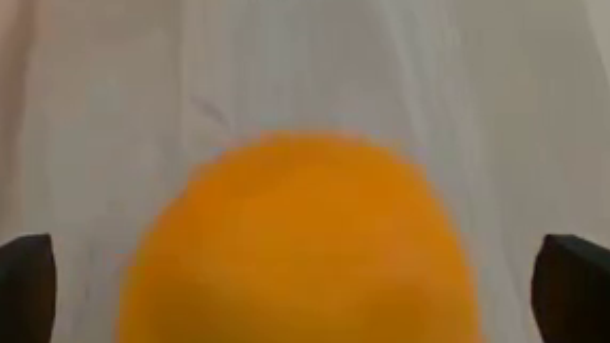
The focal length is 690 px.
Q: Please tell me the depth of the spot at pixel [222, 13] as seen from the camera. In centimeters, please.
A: 22
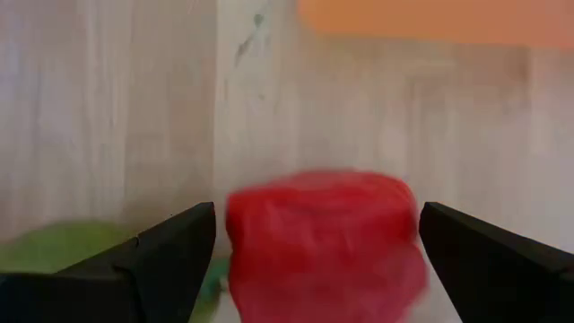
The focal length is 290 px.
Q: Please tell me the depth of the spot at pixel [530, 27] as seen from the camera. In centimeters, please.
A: 17
